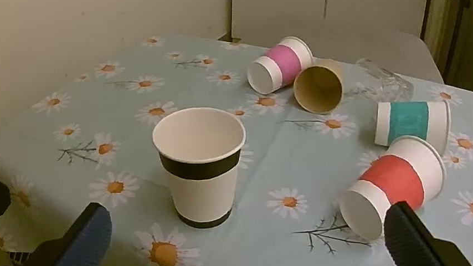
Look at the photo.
(1) Which way should the camera turn, left or right, for the brown cup @ (318,88) to still be visible after whatever is at the centre of the current view has left the frame?
Solution: right
(2) If the camera's near clipping plane were pushed steadily outward, which of the black-and-white cup @ (198,143) or the pink cup @ (272,71) would get clipped first?
Solution: the black-and-white cup
(3) Was the camera aimed too far left to have the brown cup @ (318,88) centred?
Solution: yes
(4) If this shot were displayed mirrored, like a selfie preview, is the pink cup @ (272,71) on the left or right of the black-and-white cup @ (198,143)?
Solution: left
(5) If things can only be pushed leftward in the camera's view, which of the pink cup @ (272,71) or the black-and-white cup @ (198,143) should be pushed to widen the gap between them?
Solution: the black-and-white cup
(6) Imagine walking toward the camera from a point far beyond both objects along its line of sight. Which would you reach first, the pink cup @ (272,71) or the black-and-white cup @ (198,143)?
Solution: the pink cup
